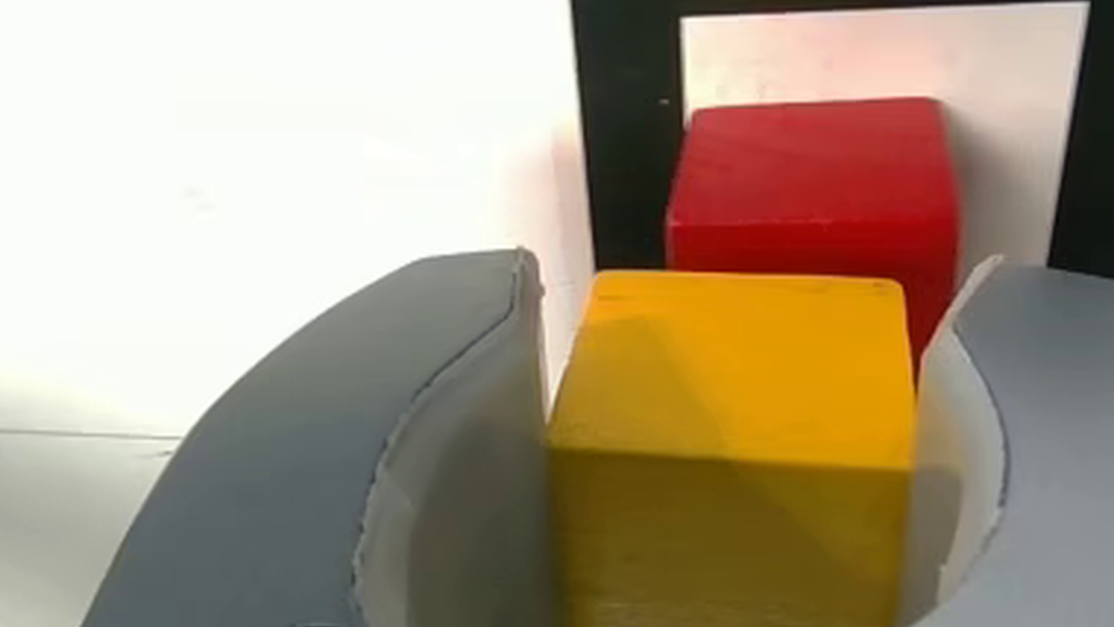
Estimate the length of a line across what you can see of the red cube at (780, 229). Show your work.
Actual span ≈ 3.9 cm
Endpoints: (666, 229), (957, 229)
Apparent span = 957 − 666 = 291 px
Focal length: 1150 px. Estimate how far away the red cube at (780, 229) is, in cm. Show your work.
Distance from the camera = focal length × actual span ÷ apparent span = 1150 × 3.9 ÷ 291 = 15.4 cm
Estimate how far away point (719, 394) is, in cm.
12.6
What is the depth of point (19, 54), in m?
0.21
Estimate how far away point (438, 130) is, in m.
0.20
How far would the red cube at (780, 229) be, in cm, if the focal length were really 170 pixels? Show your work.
Distance from the camera = focal length × actual span ÷ apparent span = 170 × 3.9 ÷ 291 = 2.3 cm
